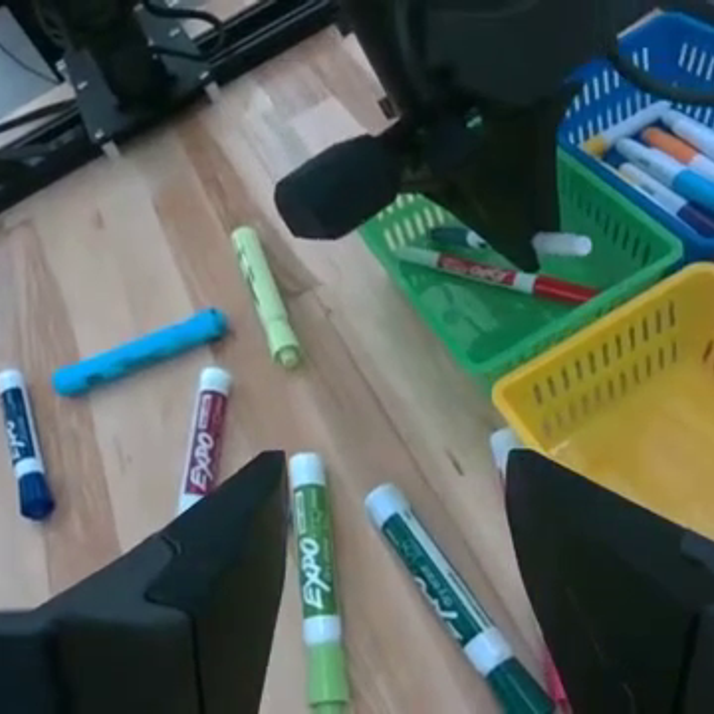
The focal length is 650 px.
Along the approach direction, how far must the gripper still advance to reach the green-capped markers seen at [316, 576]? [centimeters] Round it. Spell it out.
fourteen centimetres
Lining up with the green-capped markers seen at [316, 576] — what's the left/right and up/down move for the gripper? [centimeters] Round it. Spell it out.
left: two centimetres, down: fourteen centimetres
